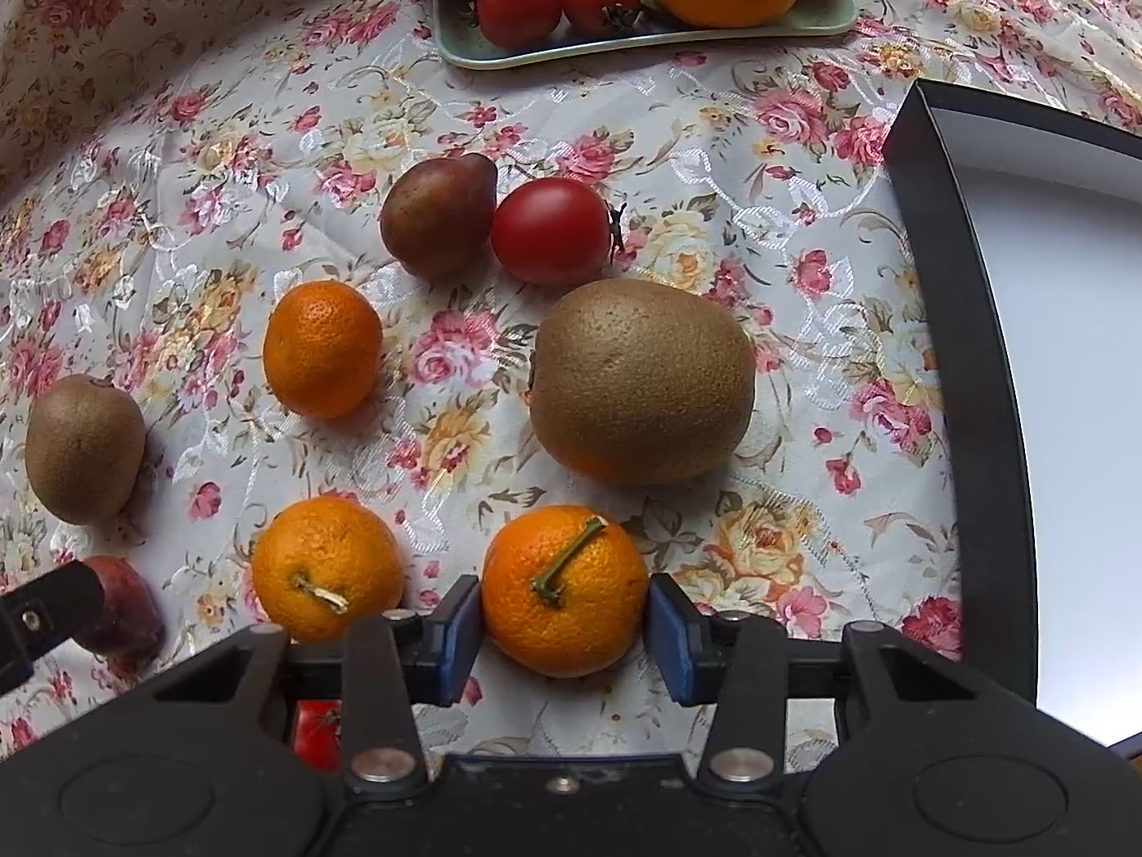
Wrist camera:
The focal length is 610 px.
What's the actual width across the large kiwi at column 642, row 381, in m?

0.052

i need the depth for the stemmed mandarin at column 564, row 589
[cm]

11.8

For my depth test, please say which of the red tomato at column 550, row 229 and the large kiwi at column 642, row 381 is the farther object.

red tomato

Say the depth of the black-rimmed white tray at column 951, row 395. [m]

0.151

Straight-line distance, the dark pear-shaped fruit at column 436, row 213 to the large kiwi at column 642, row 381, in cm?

7.9

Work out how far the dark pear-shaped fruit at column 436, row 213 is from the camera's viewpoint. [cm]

15.9

